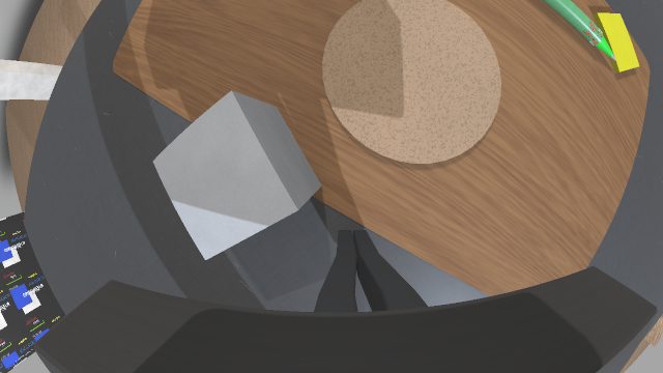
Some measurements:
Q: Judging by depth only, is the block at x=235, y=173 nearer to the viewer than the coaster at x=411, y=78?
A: Yes.
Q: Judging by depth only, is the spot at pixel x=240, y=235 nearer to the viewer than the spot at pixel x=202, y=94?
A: Yes.
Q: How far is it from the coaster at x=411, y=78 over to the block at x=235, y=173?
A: About 99 millimetres.
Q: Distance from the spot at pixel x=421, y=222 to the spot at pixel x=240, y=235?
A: About 97 millimetres.
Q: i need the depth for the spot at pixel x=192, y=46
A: About 135 millimetres.
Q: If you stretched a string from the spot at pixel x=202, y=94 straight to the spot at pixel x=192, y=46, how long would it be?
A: About 39 millimetres.
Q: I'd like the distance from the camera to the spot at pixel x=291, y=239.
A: About 150 millimetres.
